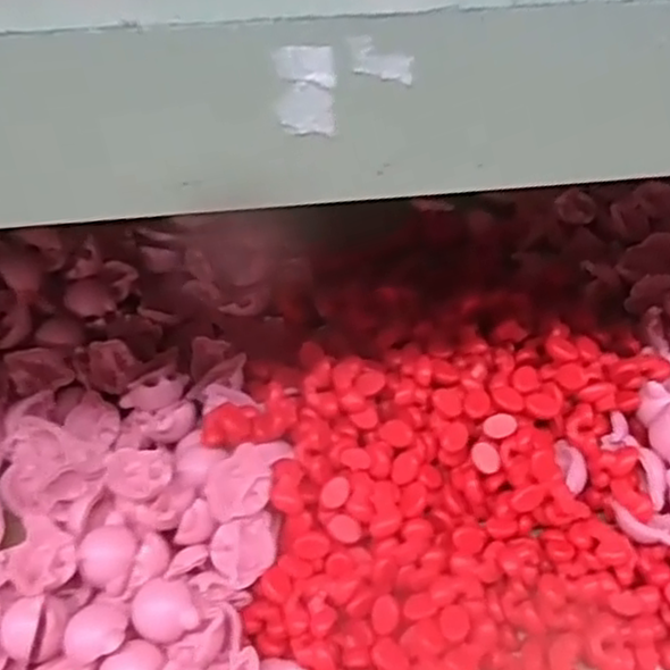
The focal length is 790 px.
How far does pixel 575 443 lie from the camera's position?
1.280ft

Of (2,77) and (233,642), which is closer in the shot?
(2,77)

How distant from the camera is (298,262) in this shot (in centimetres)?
51.6

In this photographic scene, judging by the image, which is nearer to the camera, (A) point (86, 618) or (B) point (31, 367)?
(A) point (86, 618)

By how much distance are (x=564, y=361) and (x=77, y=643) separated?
26.0 centimetres

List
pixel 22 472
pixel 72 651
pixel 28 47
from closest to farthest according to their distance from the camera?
pixel 28 47 < pixel 72 651 < pixel 22 472

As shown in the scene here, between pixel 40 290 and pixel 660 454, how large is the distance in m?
0.36

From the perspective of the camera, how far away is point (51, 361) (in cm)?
47.0

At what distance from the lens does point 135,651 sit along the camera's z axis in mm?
341

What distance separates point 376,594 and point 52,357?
23.7cm

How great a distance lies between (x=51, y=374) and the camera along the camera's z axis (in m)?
0.47

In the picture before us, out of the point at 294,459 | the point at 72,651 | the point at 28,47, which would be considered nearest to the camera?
the point at 28,47

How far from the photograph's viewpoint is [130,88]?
230 mm

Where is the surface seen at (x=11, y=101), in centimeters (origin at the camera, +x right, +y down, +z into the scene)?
(-8.9, -6.4, 23.2)

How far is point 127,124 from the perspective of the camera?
238 mm

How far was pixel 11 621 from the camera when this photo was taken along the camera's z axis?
1.141 ft

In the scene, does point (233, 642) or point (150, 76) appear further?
point (233, 642)

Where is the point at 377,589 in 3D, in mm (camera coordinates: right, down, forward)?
(20, 118, 362)

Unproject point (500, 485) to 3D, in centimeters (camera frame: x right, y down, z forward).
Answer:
(8.2, 7.5, 38.5)

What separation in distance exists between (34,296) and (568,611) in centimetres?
34.3

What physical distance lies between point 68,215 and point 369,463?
0.602 ft

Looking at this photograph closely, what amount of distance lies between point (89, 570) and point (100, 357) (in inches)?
5.72

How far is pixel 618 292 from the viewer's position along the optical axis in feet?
1.58
